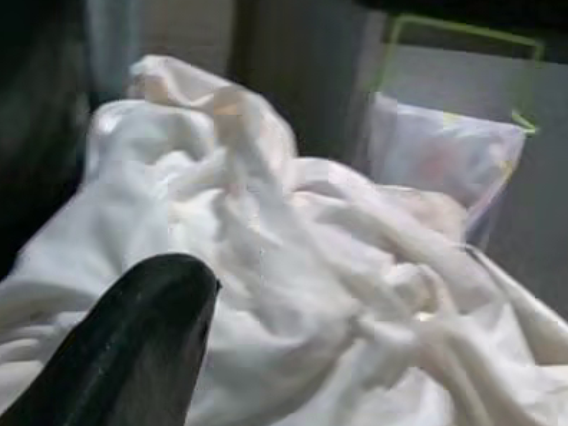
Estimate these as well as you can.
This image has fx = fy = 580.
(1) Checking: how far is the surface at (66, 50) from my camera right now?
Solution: 0.339m
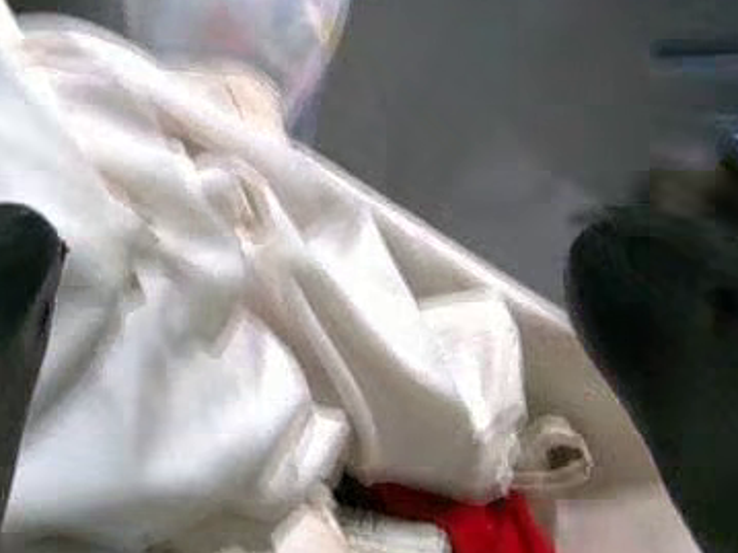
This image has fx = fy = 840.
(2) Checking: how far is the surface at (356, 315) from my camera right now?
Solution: 0.325m
